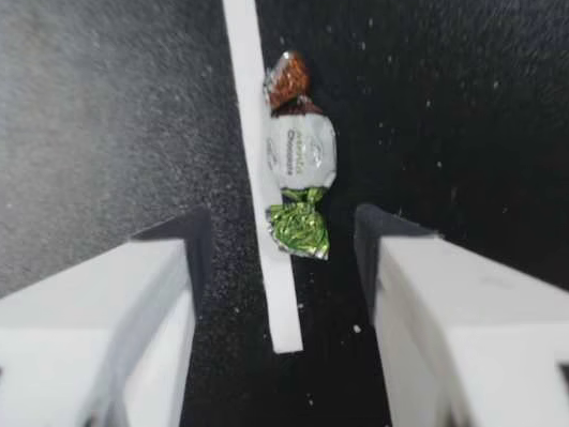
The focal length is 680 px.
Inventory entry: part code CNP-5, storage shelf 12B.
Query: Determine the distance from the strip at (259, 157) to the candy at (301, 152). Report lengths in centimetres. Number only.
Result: 1.6
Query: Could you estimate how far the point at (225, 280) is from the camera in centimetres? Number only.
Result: 21.2
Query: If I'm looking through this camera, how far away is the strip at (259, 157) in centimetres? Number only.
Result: 21.1
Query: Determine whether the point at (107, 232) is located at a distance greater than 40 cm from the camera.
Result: no
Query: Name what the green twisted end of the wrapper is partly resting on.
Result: The white strip
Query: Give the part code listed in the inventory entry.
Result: The part code is CNP-5.
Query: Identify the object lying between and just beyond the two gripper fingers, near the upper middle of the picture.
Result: It is a wrapped candy with twisted ends.
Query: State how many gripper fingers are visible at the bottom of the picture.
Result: Two gripper fingers
